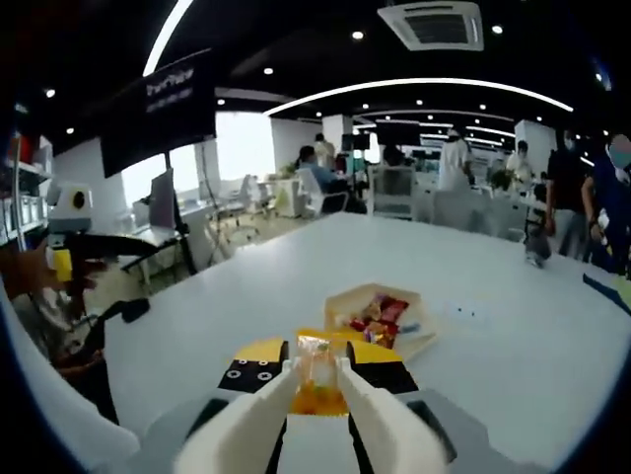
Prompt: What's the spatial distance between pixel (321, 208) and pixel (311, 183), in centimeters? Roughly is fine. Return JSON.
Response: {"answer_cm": 35}

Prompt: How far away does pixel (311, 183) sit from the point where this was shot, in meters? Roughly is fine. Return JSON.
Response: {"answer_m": 2.37}

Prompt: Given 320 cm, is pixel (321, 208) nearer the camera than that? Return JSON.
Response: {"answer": true}

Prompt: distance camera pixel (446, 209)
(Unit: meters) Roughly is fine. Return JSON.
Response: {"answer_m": 0.89}

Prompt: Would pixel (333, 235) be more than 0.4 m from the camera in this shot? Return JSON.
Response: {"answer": true}

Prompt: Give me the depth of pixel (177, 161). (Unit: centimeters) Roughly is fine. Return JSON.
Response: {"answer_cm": 344}

